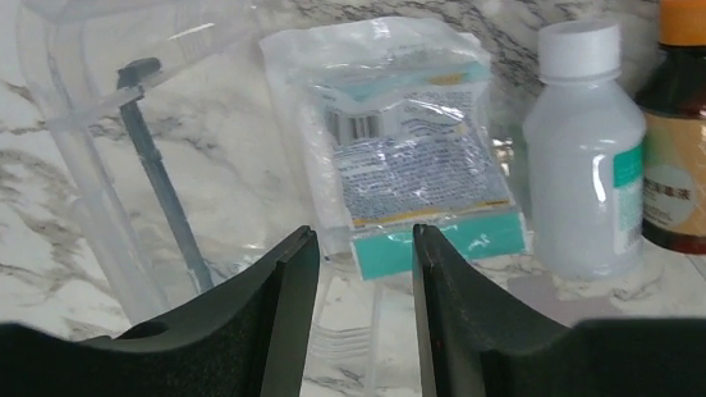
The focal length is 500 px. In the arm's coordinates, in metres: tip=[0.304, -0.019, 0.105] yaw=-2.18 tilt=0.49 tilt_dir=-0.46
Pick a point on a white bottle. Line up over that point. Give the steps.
White bottle: pixel (586, 160)
Where the gripper would land: (381, 158)
Error right in the image ≈ 0.078 m
Error up in the image ≈ 0.008 m
Image right, in the arm's axes = (cos(yaw), sin(yaw)) = (cos(-2.18), sin(-2.18)) = (-0.572, -0.820)
Image up, in the arm's axes = (-sin(yaw), cos(yaw)) = (0.820, -0.572)
Move = error right * image right + error up * image up = 0.078 * (-0.572, -0.820) + 0.008 * (0.820, -0.572) = (-0.038, -0.069) m
Goal = tip + move = (0.304, -0.019) + (-0.038, -0.069) = (0.266, -0.088) m
Distance to move = sqrt((-0.038)^2 + (-0.069)^2) = 0.079 m
Lined up before the move (within 0.02 m)? 0.079 >= 0.02, so no
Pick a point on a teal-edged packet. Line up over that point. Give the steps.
Teal-edged packet: pixel (403, 147)
Where the gripper would land: (381, 158)
Error right in the image ≈ 0.009 m
Error up in the image ≈ 0.006 m
Image right, in the arm's axes = (cos(yaw), sin(yaw)) = (cos(-2.18), sin(-2.18)) = (-0.572, -0.820)
Image up, in the arm's axes = (-sin(yaw), cos(yaw)) = (0.820, -0.572)
Move = error right * image right + error up * image up = 0.009 * (-0.572, -0.820) + 0.006 * (0.820, -0.572) = (0.000, -0.011) m
Goal = tip + move = (0.304, -0.019) + (0.000, -0.011) = (0.304, -0.030) m
Distance to move = sqrt(0.000^2 + (-0.011)^2) = 0.011 m
Lined up before the move (within 0.02 m)? 0.011 < 0.02, so yes
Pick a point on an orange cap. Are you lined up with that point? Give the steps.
Orange cap: pixel (705, 16)
Where the gripper would land: (381, 158)
Error right in the image ≈ 0.112 m
Error up in the image ≈ 0.059 m
Image right, in the arm's axes = (cos(yaw), sin(yaw)) = (cos(-2.18), sin(-2.18)) = (-0.572, -0.820)
Image up, in the arm's axes = (-sin(yaw), cos(yaw)) = (0.820, -0.572)
Move = error right * image right + error up * image up = 0.112 * (-0.572, -0.820) + 0.059 * (0.820, -0.572) = (-0.016, -0.126) m
Goal = tip + move = (0.304, -0.019) + (-0.016, -0.126) = (0.288, -0.145) m
Distance to move = sqrt((-0.016)^2 + (-0.126)^2) = 0.127 m
Lined up (within 0.02 m)? 0.127 >= 0.02, so no
